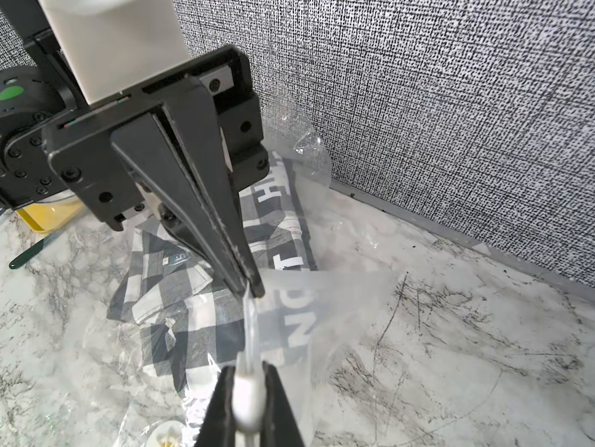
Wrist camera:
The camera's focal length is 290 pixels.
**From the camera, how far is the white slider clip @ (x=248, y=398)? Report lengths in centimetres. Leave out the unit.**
7.7

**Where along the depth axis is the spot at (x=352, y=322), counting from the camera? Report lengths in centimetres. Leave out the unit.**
38.3

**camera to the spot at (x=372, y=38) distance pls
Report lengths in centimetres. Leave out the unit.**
38.7

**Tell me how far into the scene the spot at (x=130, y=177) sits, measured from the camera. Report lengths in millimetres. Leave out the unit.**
110

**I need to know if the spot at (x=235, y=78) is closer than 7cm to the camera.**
no

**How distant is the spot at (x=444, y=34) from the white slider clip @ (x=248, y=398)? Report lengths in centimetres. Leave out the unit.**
40.2

